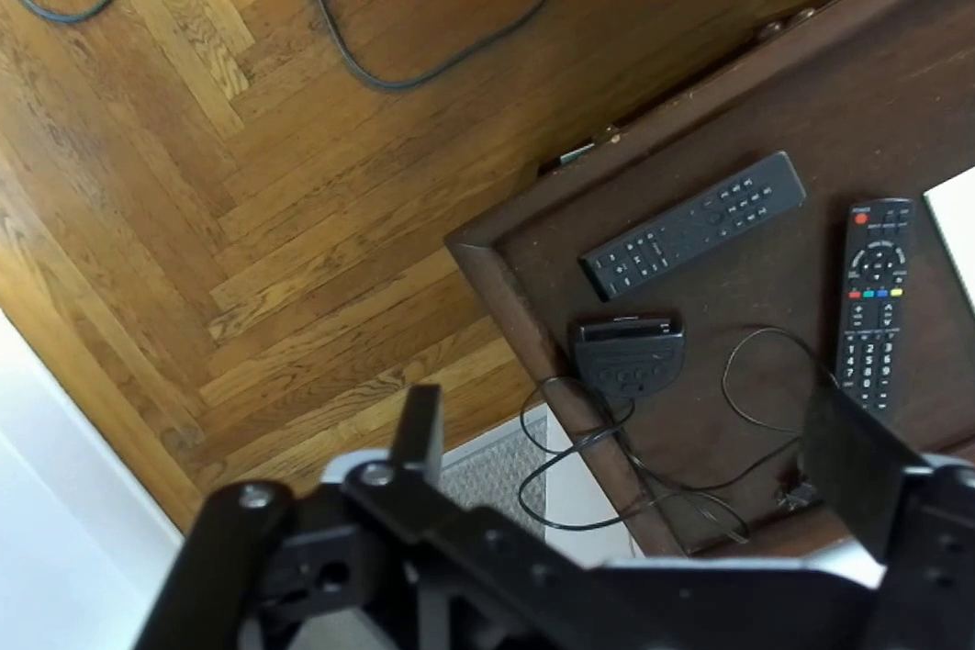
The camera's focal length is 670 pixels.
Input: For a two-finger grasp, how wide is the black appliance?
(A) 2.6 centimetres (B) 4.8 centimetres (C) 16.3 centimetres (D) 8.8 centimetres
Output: D
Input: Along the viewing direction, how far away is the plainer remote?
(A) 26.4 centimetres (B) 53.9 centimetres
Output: B
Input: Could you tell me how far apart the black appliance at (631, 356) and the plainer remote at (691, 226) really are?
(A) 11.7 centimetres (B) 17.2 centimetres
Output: A
